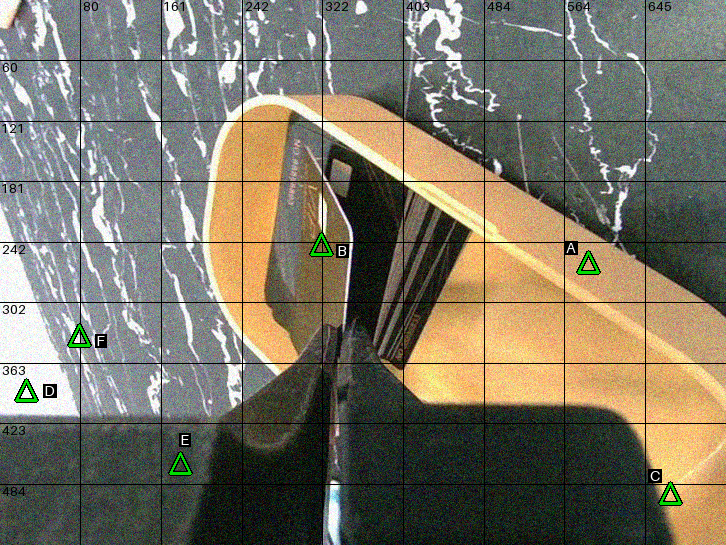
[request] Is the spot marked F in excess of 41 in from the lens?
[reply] No
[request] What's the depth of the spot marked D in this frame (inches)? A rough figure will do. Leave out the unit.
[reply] 24
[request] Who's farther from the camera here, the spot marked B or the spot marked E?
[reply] spot marked B
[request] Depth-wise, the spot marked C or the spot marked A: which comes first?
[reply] spot marked A
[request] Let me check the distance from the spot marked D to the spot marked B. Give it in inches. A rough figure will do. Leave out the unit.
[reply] 24
